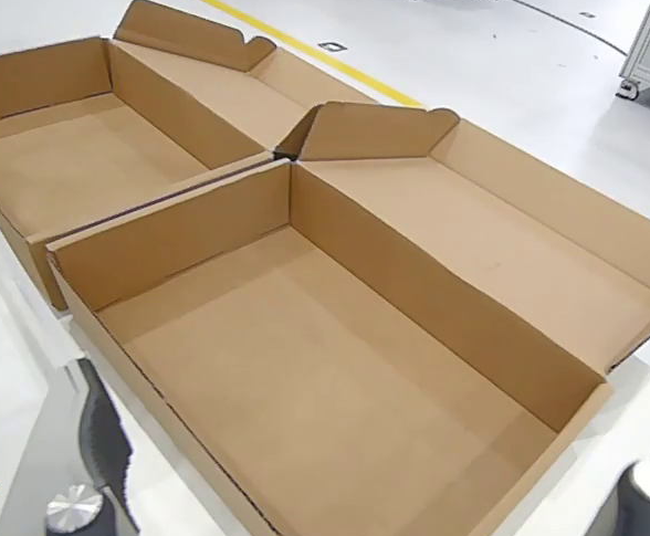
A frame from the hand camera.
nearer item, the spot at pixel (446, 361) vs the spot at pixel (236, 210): spot at pixel (446, 361)
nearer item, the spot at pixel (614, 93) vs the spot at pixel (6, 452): spot at pixel (6, 452)
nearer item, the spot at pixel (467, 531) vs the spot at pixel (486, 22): spot at pixel (467, 531)
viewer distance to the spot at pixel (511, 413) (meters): 0.369
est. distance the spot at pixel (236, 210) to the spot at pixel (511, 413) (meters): 0.280
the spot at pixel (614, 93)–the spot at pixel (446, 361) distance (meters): 2.679
